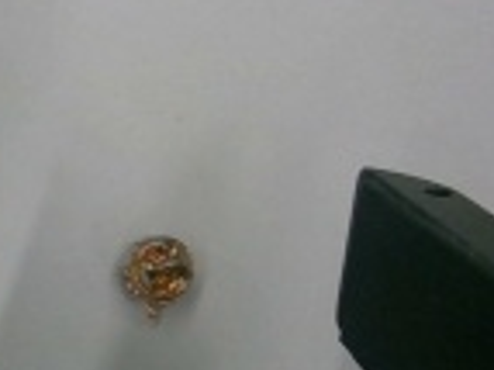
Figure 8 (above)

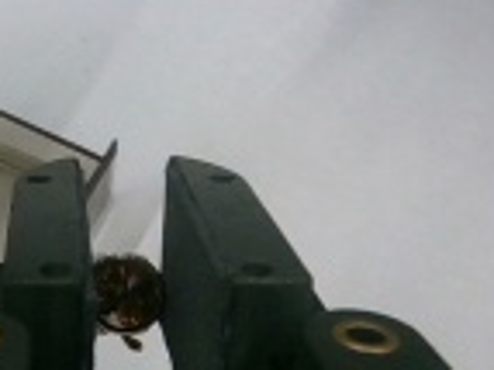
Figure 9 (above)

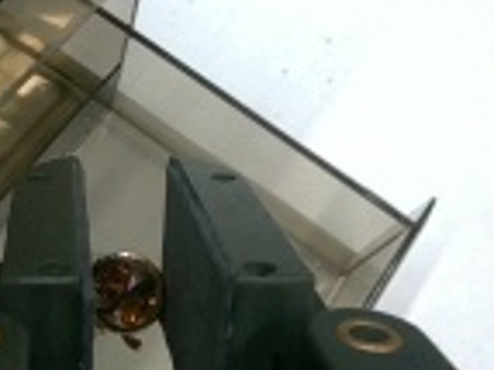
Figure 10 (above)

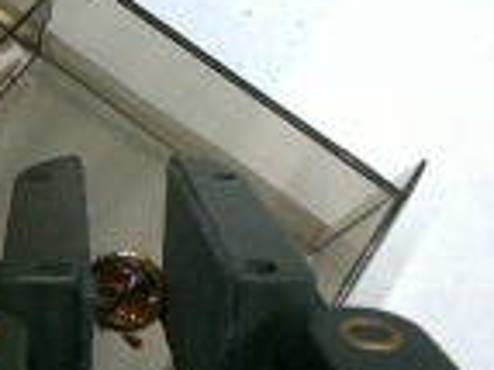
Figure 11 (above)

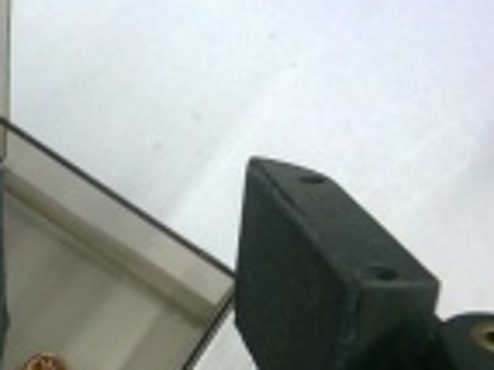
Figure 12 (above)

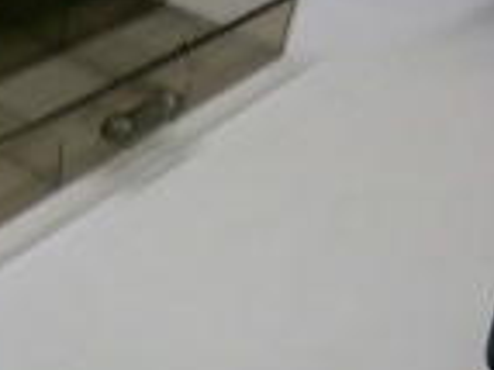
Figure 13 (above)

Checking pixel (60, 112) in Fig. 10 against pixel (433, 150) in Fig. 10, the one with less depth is pixel (60, 112) in Fig. 10.
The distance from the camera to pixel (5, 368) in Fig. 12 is 17 centimetres.
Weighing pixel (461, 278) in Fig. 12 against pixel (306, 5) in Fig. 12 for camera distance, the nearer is pixel (461, 278) in Fig. 12.
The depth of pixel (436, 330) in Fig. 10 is 18 centimetres.
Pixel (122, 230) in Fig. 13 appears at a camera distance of 24 centimetres.
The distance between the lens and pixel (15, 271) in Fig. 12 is 18 centimetres.
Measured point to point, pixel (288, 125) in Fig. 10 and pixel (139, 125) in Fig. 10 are 4 centimetres apart.
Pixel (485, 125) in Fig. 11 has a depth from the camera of 17 centimetres.
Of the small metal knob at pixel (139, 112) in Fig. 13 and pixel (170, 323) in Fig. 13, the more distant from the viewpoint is the small metal knob at pixel (139, 112) in Fig. 13.
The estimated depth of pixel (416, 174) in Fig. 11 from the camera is 15 centimetres.
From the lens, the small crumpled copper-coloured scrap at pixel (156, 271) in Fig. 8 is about 14 centimetres away.
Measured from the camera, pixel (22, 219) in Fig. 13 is 23 centimetres away.
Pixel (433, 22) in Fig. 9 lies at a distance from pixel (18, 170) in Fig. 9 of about 15 centimetres.
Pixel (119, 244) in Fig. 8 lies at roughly 14 centimetres from the camera.
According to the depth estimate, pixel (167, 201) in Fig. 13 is 25 centimetres from the camera.
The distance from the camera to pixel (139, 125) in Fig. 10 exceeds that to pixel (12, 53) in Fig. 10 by 5 centimetres.
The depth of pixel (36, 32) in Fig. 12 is 22 centimetres.
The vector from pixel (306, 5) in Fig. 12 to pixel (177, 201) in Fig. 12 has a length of 9 centimetres.
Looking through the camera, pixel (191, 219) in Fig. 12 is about 20 centimetres away.
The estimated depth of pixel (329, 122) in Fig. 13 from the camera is 32 centimetres.
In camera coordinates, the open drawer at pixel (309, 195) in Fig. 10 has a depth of 16 centimetres.
